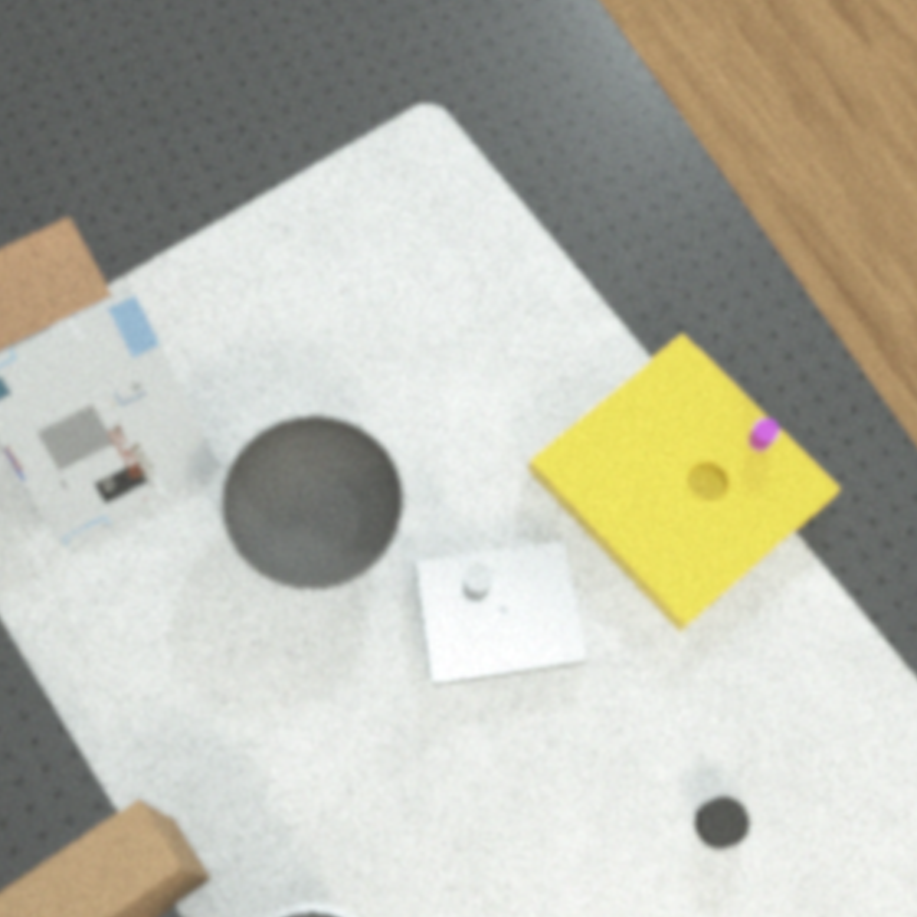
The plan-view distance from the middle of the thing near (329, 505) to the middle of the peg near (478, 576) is 99 mm.
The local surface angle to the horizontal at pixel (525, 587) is 0°.
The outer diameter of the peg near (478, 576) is 15 mm.
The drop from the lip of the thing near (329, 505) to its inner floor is 31 mm.
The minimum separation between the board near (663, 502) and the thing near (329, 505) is 75 mm.
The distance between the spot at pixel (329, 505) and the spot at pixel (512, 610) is 119 mm.
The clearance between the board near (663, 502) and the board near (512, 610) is 15 mm.
